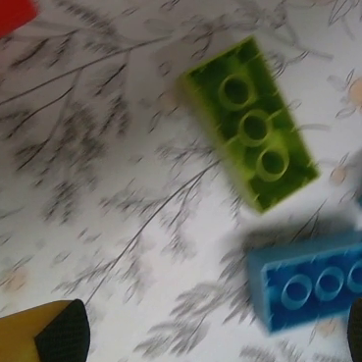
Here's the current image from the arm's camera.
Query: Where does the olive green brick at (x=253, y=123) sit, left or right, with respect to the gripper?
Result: right
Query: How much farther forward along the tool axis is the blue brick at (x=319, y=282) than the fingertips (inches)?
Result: 2.3 in
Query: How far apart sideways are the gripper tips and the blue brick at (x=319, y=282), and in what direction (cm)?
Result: right by 4.4 cm
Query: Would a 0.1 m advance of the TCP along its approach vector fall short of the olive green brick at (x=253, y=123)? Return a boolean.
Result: false
